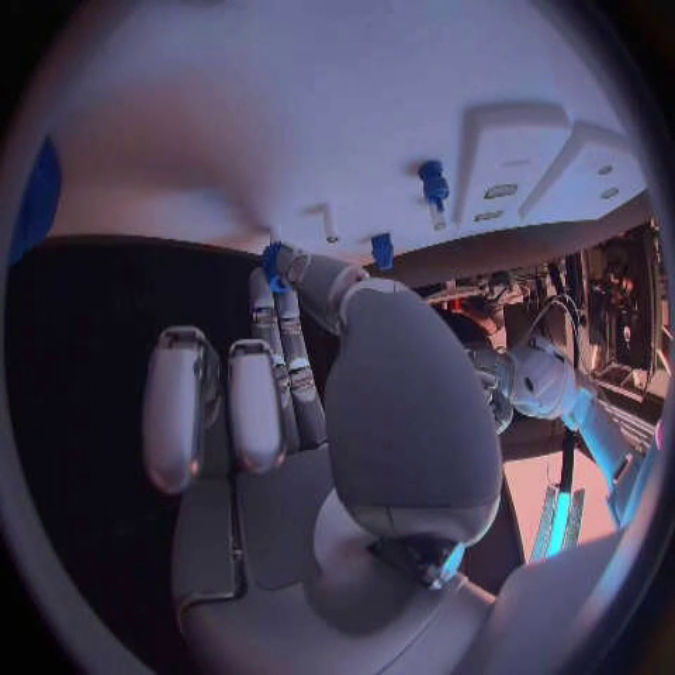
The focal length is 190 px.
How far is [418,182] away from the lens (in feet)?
0.305

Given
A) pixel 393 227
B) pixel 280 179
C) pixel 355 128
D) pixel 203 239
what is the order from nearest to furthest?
pixel 355 128
pixel 280 179
pixel 203 239
pixel 393 227

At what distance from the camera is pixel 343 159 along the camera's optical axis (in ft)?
0.243

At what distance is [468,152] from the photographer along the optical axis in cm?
6.2

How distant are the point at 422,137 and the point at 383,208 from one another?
6.0cm

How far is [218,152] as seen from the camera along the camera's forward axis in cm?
5.3

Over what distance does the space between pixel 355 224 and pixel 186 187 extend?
115 mm

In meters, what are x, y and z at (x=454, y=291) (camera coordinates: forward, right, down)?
(1.319, 0.979, -0.287)

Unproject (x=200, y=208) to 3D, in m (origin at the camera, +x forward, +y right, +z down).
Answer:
(0.078, -0.069, -0.054)

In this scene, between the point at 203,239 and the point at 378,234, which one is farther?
the point at 378,234

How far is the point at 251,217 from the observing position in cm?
10.1

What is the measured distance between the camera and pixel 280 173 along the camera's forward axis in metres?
0.075

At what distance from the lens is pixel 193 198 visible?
0.069 meters

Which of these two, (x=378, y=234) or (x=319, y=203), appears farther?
(x=378, y=234)

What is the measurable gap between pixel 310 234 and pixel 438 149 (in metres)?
0.101

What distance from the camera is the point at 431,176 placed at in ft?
0.260

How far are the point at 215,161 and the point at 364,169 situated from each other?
7.0cm

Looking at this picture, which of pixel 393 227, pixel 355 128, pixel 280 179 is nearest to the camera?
pixel 355 128

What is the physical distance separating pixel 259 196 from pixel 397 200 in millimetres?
88

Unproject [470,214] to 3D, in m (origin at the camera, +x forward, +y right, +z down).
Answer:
(0.113, 0.108, -0.076)

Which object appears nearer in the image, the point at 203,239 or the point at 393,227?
the point at 203,239

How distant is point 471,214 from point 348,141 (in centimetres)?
11.5

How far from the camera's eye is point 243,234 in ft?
0.381
